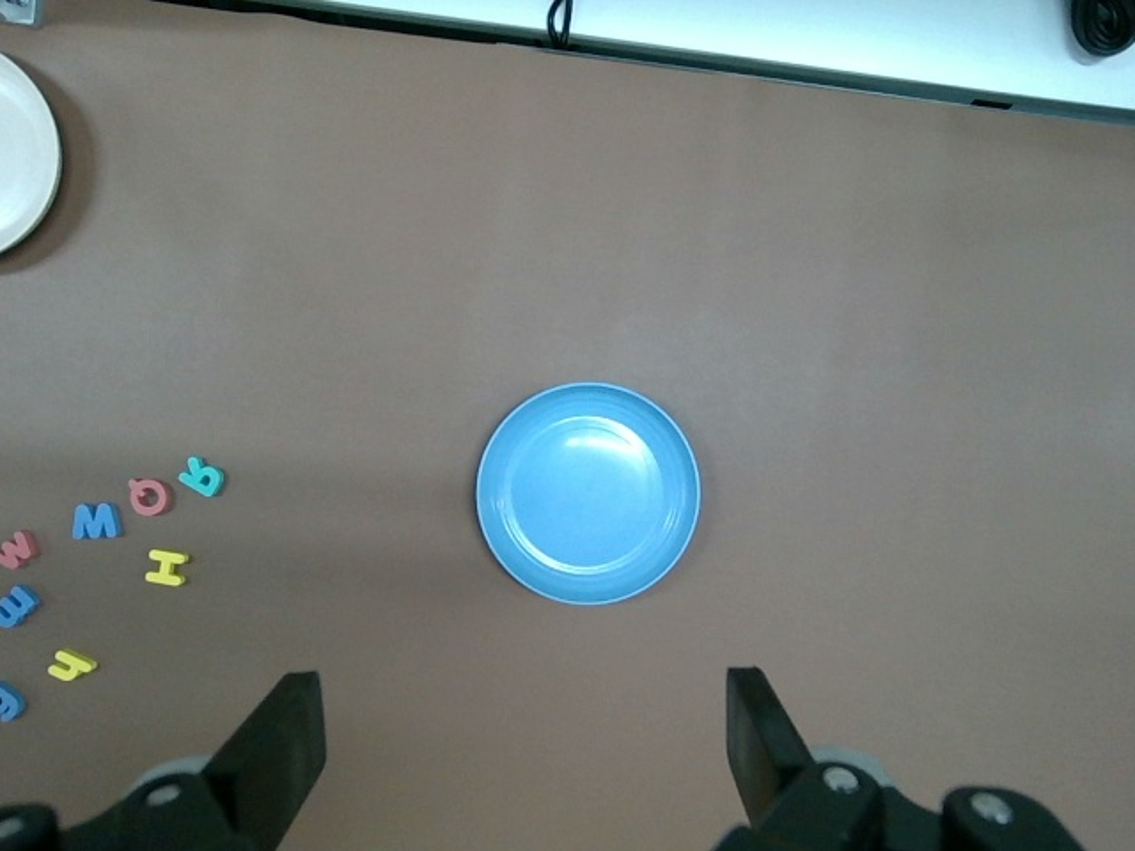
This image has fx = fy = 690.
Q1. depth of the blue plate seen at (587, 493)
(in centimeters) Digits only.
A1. 62.4

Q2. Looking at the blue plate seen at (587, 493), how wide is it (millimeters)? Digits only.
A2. 198

